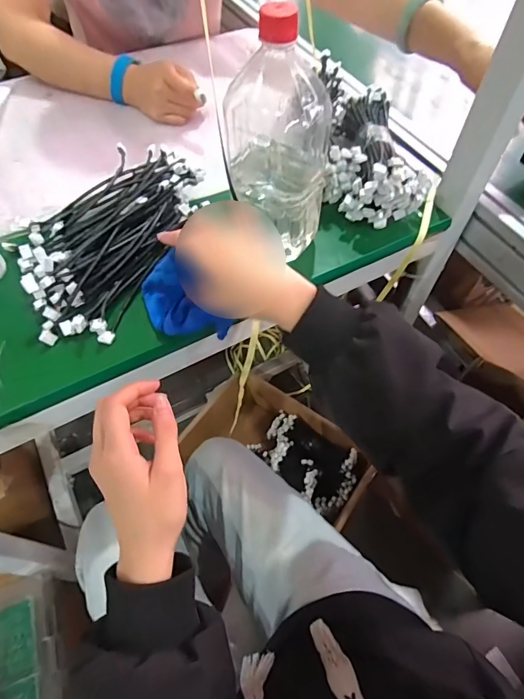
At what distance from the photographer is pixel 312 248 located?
489 millimetres

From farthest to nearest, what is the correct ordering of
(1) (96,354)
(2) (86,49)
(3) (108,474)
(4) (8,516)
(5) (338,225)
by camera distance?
1. (4) (8,516)
2. (2) (86,49)
3. (5) (338,225)
4. (1) (96,354)
5. (3) (108,474)

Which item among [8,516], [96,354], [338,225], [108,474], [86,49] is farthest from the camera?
[8,516]

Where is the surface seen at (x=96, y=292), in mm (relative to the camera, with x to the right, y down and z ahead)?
(-175, -60, 436)

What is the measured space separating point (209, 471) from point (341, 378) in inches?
12.75

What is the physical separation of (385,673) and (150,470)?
316mm

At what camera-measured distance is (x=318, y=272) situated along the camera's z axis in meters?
0.47

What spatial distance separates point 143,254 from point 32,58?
425 mm

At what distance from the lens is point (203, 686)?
259 millimetres

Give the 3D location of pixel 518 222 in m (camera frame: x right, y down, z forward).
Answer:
(0.318, -0.157, 0.500)

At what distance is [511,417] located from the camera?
31.8 cm

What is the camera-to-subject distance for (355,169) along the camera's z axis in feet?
1.61

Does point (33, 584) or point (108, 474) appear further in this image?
point (33, 584)

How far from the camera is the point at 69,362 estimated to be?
40.6 centimetres

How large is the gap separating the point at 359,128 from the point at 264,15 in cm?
25.2

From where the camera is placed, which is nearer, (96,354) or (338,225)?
(96,354)

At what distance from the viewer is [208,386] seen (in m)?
1.27

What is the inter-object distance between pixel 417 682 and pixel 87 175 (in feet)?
2.21

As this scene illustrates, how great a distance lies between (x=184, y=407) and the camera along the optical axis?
1236mm

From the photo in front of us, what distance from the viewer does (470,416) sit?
0.32 meters

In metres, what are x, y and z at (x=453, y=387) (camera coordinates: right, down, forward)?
(0.160, 0.032, 0.332)

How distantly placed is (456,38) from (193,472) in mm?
665

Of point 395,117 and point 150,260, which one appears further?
point 395,117
